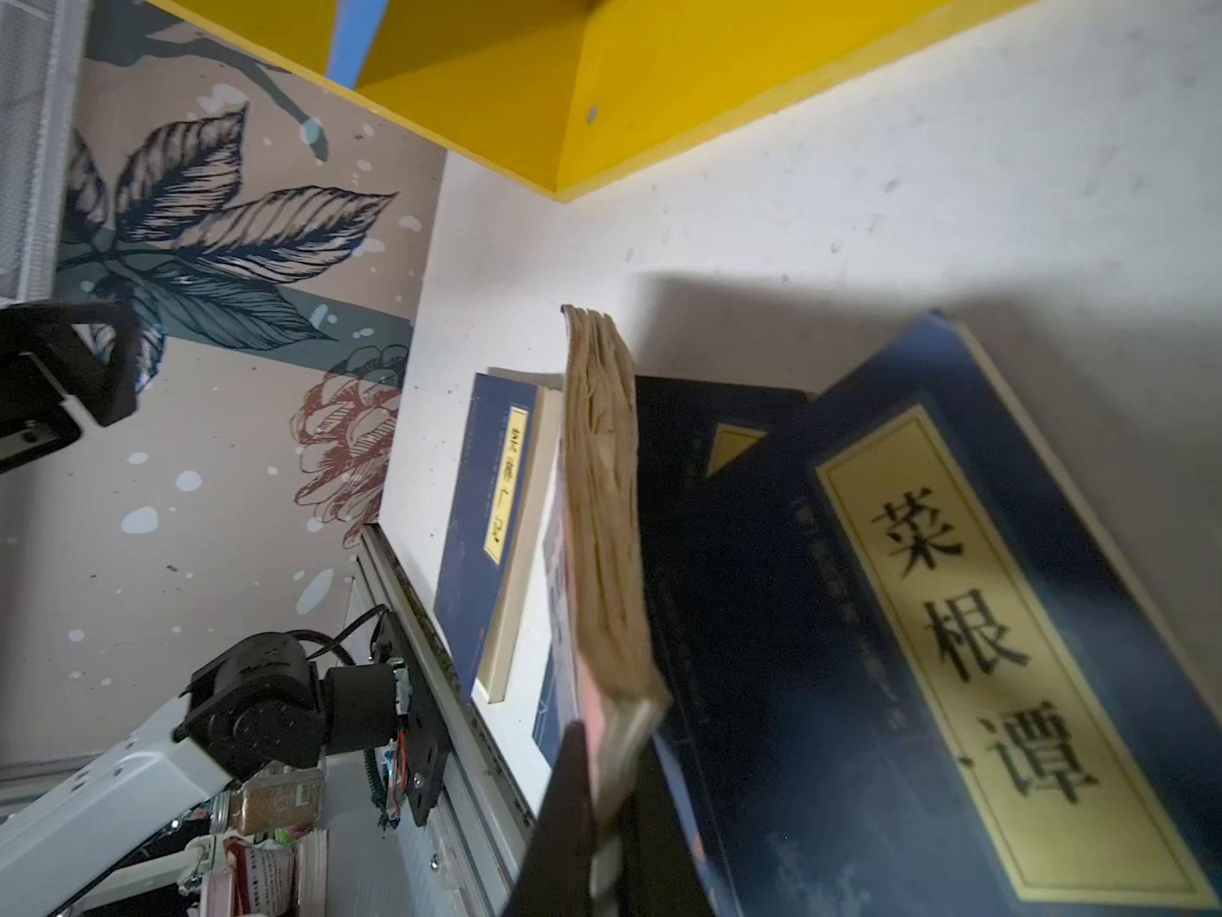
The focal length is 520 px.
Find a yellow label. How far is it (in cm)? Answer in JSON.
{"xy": [1080, 826], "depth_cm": 9.5}
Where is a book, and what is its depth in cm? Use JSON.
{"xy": [510, 441], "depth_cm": 33.2}
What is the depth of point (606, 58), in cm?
29.6
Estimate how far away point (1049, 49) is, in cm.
13.2
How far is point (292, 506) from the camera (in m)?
0.664
